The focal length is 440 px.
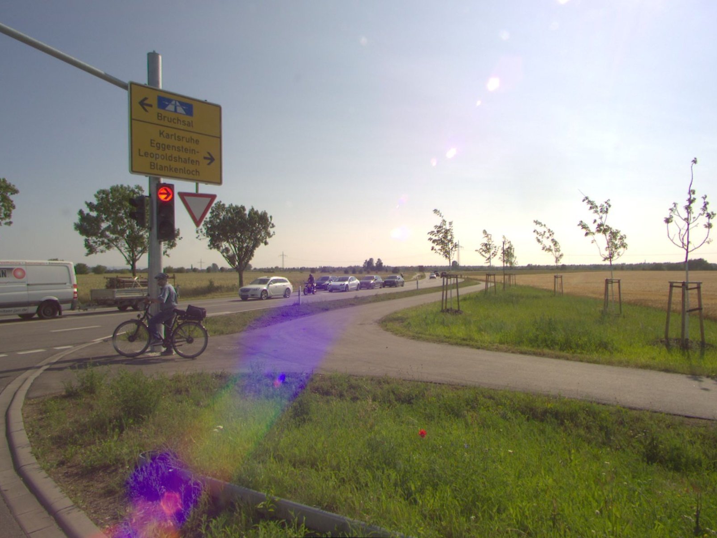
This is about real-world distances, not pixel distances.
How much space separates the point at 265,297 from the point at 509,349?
812 inches

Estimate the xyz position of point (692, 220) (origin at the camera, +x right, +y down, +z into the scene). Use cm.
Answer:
(923, -128, 1271)

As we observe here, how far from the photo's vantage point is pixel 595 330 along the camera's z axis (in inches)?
561

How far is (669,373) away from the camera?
9014 millimetres

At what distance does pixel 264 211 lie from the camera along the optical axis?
164 ft

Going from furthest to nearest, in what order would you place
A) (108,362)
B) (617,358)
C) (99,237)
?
(99,237) → (617,358) → (108,362)

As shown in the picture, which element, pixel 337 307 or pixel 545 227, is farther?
pixel 545 227

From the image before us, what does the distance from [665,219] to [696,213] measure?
0.81 meters

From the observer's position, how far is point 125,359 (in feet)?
26.8

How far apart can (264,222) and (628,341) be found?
41.6 metres

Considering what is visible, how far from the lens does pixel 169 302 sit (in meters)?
8.70

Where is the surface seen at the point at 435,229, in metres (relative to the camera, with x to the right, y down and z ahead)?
(3.75, -1.87, 21.86)

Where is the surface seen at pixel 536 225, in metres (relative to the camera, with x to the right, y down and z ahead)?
(14.94, -3.54, 38.05)

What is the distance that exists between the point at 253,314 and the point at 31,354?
913 cm

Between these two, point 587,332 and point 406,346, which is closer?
point 406,346

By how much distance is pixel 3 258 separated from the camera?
16.4 meters

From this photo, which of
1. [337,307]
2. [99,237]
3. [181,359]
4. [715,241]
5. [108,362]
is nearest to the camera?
[108,362]

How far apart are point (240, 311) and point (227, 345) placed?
921 centimetres

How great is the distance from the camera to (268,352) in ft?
32.1

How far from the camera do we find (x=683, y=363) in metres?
9.72

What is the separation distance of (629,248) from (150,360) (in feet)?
73.3

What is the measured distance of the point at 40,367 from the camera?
7238 millimetres

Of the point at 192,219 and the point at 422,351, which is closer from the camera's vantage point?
the point at 192,219
